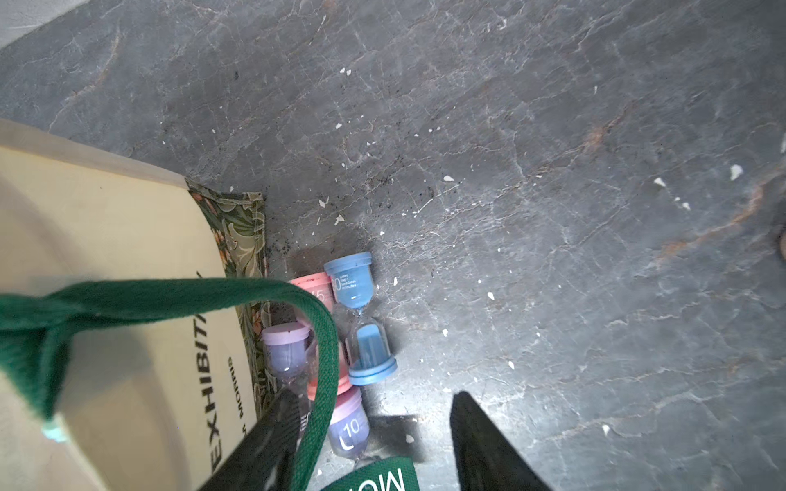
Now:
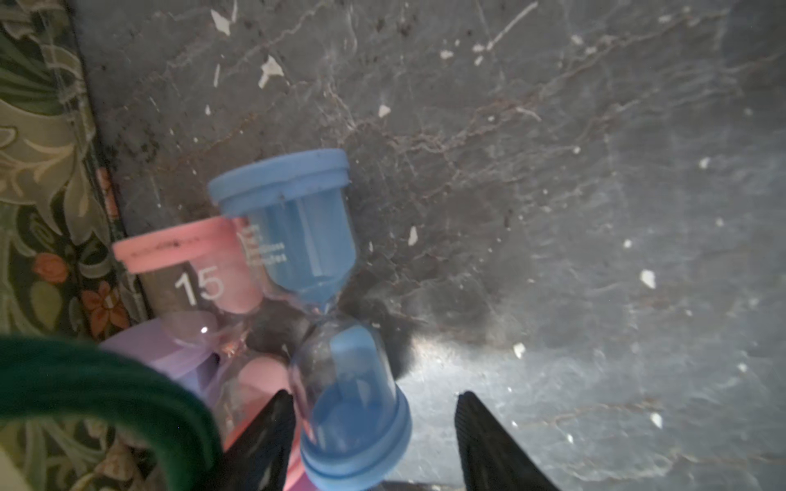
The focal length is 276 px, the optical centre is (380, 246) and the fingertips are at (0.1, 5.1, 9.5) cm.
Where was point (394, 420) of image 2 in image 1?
[388, 358]
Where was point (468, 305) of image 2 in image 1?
[421, 311]
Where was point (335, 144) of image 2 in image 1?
[363, 245]
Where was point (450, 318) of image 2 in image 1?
[413, 318]
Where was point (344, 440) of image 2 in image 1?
[368, 362]
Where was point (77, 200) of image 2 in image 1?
[250, 270]
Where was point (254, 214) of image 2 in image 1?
[337, 270]
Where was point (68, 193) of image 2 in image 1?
[247, 267]
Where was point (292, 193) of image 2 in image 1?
[351, 266]
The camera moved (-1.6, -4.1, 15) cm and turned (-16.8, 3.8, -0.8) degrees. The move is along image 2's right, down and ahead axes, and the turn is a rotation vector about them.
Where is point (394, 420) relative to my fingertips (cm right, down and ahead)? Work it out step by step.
Same point in image 1: (388, 358)
Lens distortion: small
Corrected for the turn = (388, 358) rotated by (16.8, -3.8, 0.8) degrees = (369, 272)
Parallax in y = 272 - 420 = -148 px
Pixels from centre = 272 - 246 = 26 px
Depth = (focal length · move down - pixels from centre · move ahead) / parallax = (276 · (-4.1) - 26 · 15) / (-148) = (-1131.6 - 390) / (-148) = -1521.6 / (-148) = 10.3 cm
Right of the camera ≈ 0.5 cm
Down from the camera ≈ 6.1 cm
Offset = (right, down, depth) - fingertips = (0.5, 6.1, 10.3) - (0.1, 5.1, 9.5) = (0.4, 1.0, 0.8) cm
Between the fingers? maybe
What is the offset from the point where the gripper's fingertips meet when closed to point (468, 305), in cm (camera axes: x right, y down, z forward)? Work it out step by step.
Same point in image 1: (421, 311)
Lens distortion: small
Corrected for the turn = (421, 311) rotated by (16.8, -3.8, 0.8) degrees = (401, 229)
Parallax in y = 229 - 305 = -76 px
Pixels from centre = 229 - 246 = -17 px
Depth = (focal length · move down - pixels from centre · move ahead) / parallax = (276 · (-4.1) - (-17) · 15) / (-76) = (-1131.6 - (-255)) / (-76) = -876.6 / (-76) = 11.5 cm
Right of the camera ≈ 3.7 cm
Down from the camera ≈ 2.3 cm
Offset = (right, down, depth) - fingertips = (3.7, 2.3, 11.5) - (0.1, 5.1, 9.5) = (3.6, -2.8, 2.0) cm
Between the fingers? no
